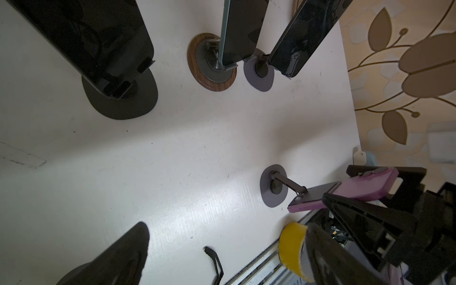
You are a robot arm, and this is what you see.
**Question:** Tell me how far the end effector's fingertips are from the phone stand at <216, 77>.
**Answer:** approx. 23.2 centimeters

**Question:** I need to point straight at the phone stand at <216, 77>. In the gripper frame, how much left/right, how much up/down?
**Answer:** left: 1.8 centimeters and up: 5.7 centimeters

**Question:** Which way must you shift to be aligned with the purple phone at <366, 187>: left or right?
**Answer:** right

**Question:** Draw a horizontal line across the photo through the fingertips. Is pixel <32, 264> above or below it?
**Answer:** below

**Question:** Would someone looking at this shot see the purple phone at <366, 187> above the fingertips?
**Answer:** yes

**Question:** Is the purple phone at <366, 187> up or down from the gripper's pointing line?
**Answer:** down

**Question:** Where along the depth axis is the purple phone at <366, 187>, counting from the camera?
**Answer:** approx. 19.4 centimeters

